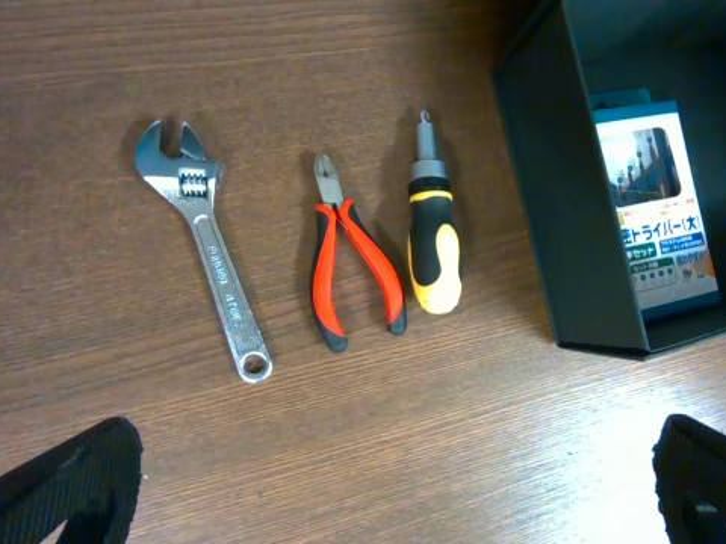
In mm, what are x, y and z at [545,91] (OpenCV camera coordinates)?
(102, -101, 265)

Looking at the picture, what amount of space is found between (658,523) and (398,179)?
27.7 centimetres

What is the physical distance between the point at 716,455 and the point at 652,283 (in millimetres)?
245

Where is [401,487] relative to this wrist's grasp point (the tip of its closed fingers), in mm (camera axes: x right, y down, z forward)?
(14, 91, 187)

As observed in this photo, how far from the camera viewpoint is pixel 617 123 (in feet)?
0.948

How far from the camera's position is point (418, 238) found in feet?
0.886

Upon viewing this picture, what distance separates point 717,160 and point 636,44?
10.1 cm

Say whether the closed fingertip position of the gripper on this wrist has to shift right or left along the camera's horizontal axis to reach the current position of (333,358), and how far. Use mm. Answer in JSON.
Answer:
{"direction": "left", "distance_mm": 24}

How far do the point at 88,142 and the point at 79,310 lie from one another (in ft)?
0.296

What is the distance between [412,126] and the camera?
11.80 inches

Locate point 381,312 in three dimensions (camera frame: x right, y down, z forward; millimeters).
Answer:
(12, 23, 289)

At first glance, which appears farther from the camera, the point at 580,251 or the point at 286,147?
the point at 286,147

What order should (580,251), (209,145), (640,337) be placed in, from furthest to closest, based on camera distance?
(209,145) > (580,251) > (640,337)

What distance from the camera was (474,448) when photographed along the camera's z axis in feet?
0.946

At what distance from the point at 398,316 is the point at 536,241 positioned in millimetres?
102

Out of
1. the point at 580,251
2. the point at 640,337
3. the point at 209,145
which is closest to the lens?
the point at 640,337

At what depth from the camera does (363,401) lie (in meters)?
0.283

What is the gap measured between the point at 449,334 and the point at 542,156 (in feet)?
0.391

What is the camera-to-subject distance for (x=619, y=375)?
0.993 ft

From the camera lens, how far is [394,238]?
0.960ft

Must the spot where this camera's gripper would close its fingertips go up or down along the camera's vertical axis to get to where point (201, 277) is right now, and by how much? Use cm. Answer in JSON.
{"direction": "up", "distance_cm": 3.1}

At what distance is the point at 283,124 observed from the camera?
0.953ft

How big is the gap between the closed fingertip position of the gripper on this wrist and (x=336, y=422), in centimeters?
19.4

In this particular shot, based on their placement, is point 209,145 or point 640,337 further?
point 209,145

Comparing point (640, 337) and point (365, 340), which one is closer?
point (640, 337)

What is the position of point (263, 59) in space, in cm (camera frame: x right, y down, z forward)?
(-5.7, -12.4, 29.3)

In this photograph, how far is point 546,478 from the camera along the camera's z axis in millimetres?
292
